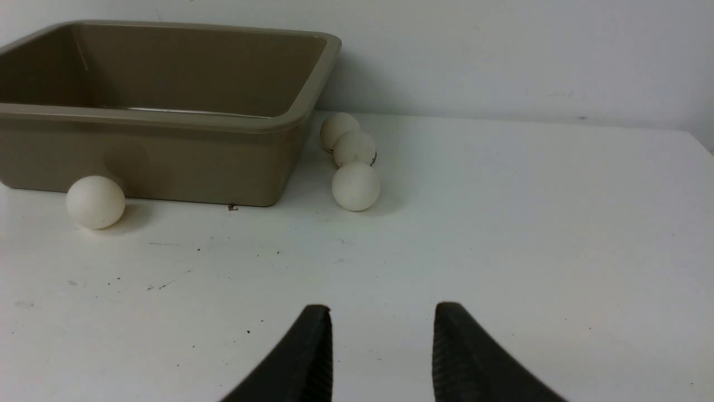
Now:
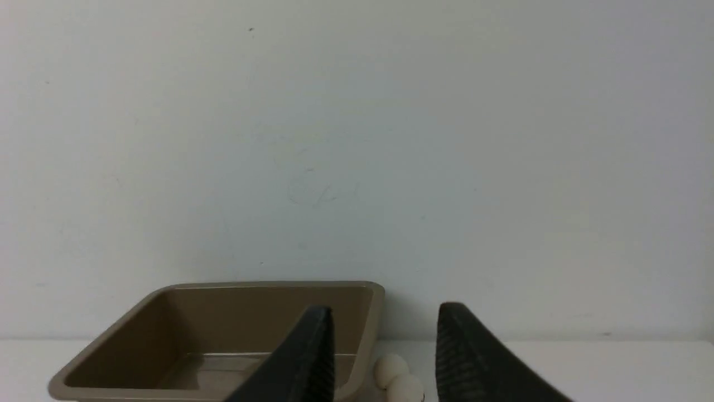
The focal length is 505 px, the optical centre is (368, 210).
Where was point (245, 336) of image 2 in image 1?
[173, 90]
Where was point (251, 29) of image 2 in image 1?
out of view
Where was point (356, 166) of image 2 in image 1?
out of view
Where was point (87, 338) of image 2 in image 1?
out of view
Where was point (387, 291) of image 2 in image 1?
[344, 51]
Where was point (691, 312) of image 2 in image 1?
[678, 99]
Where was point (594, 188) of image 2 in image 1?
out of view
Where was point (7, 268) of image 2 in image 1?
out of view
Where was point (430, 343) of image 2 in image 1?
[388, 117]
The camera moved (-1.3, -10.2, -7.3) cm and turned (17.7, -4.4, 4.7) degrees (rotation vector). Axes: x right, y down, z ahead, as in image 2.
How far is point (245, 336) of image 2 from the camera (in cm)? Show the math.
Match in image 1: (173, 90)
Lens distortion: small
With the camera's turn undone = (173, 90) rotated by (-17.7, 4.4, -4.7) degrees = (217, 263)
Parallax in y = 263 - 336 = -73 px
Pixels from centre = 263 - 210 = 53 px
Depth = (focal length * move down - pixels from centre * move ahead) / parallax = (505 * (-10.2) - 53 * (-7.3)) / (-73) = (-5151 - (-386.9)) / (-73) = -4764.1 / (-73) = 65.3 cm
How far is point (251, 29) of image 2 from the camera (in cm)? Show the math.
Match in image 1: out of view, so can't triangulate
Depth ~ 55.7 cm
